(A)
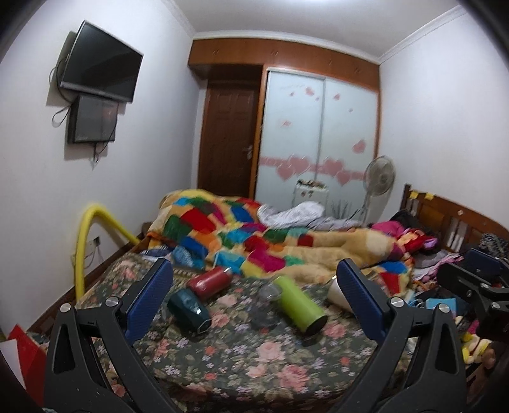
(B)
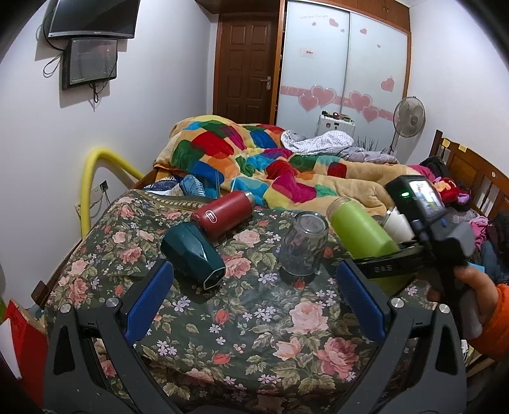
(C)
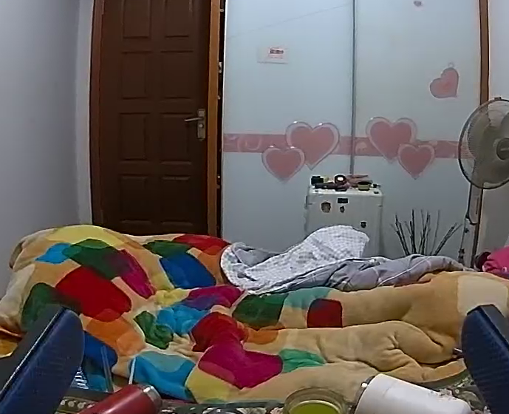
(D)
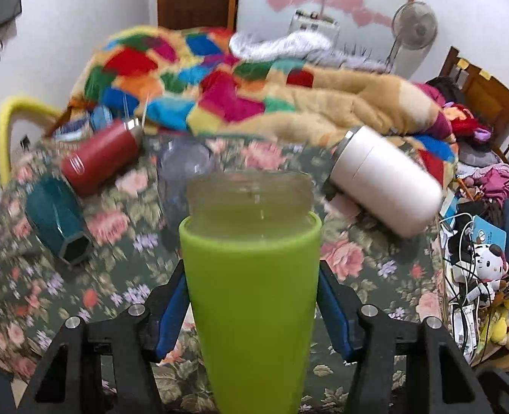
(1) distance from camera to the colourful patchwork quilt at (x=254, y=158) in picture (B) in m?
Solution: approximately 0.87 m
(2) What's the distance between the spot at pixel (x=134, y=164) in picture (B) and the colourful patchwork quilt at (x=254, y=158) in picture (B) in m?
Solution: approximately 1.10 m
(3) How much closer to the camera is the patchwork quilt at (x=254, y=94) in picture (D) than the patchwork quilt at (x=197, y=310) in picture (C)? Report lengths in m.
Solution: 0.50 m
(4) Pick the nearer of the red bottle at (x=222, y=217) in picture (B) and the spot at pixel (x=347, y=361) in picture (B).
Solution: the spot at pixel (x=347, y=361) in picture (B)
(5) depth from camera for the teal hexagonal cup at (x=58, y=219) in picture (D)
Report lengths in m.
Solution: approximately 0.18 m
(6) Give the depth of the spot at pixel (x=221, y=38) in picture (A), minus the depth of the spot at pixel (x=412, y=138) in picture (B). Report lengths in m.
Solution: 0.35 m
